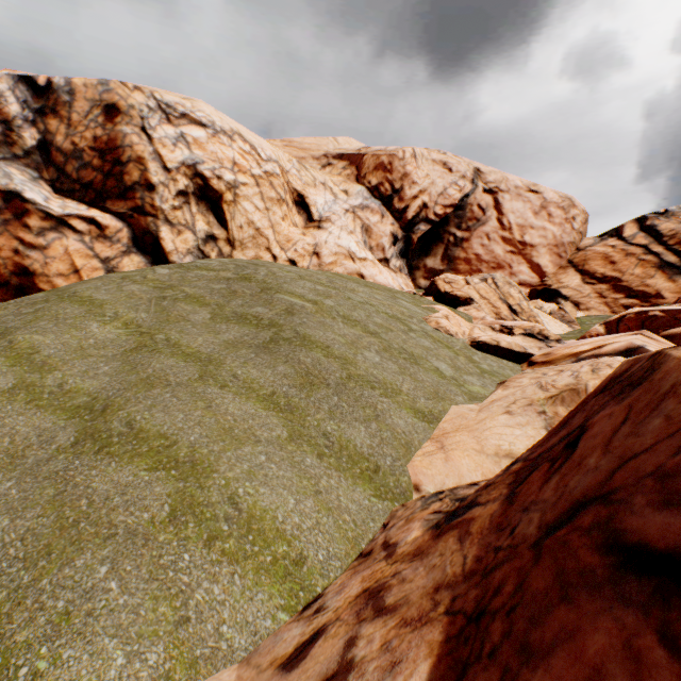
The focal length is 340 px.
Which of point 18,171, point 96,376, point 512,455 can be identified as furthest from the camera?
point 18,171

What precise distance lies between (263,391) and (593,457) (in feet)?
25.8

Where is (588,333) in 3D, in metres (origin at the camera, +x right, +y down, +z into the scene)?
(13.77, -0.38, 18.88)

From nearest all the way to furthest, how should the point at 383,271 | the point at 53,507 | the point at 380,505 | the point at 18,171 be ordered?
the point at 53,507 → the point at 380,505 → the point at 18,171 → the point at 383,271

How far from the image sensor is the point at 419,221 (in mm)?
34312

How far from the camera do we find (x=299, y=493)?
645cm

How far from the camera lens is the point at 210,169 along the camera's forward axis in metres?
21.5

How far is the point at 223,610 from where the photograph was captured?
14.4 ft

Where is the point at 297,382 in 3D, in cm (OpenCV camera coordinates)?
(-125, 122, 986)

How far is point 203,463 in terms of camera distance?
252 inches

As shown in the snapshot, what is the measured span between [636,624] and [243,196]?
25.5m

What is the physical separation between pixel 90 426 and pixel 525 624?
8.26m

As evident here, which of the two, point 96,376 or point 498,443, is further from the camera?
point 96,376

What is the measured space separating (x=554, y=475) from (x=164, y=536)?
16.9 feet

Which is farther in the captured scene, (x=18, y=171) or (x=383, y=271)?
(x=383, y=271)

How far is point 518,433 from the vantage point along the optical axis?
27.9 feet

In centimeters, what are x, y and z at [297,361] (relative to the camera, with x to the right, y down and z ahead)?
(-136, 65, 1071)

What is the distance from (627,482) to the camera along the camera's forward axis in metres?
2.11

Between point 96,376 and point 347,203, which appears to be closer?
point 96,376

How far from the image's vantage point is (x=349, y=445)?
8.29 metres

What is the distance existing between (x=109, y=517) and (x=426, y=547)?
4613 millimetres

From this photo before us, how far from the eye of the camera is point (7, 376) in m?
8.62

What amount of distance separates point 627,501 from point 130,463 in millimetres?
7044
